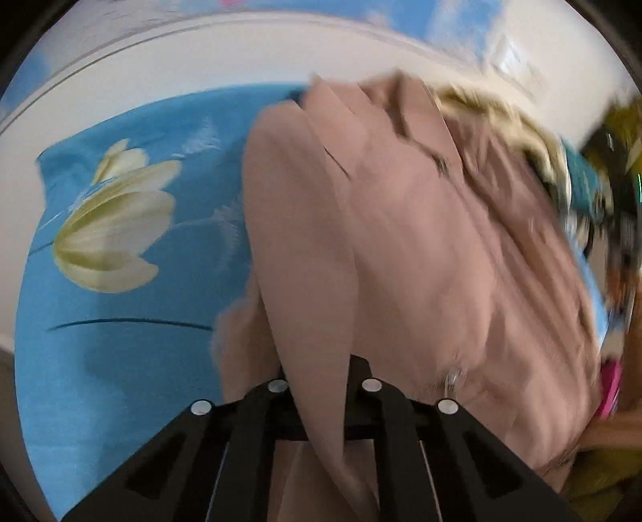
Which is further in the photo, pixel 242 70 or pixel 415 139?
pixel 415 139

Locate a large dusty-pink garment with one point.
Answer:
(421, 241)

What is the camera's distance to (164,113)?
0.670 ft

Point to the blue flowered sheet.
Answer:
(120, 321)

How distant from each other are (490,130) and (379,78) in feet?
0.627

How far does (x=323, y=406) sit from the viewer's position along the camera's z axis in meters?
0.069

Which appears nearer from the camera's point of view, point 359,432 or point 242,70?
point 359,432

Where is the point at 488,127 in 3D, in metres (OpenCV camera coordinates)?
(0.259, -0.230, 0.269)

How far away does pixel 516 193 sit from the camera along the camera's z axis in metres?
0.255

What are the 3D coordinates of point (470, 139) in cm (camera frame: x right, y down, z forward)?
(22.6, -20.7, 28.5)

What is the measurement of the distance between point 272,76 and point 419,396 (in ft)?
1.181

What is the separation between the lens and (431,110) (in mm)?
292

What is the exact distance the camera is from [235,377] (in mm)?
115

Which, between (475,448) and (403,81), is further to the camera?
(403,81)

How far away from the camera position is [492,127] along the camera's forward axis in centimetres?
26.7

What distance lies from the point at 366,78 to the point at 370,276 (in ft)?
0.997

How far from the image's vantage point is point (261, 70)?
0.219 meters

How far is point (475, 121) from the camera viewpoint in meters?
0.276

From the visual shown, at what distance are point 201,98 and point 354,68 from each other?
210 millimetres
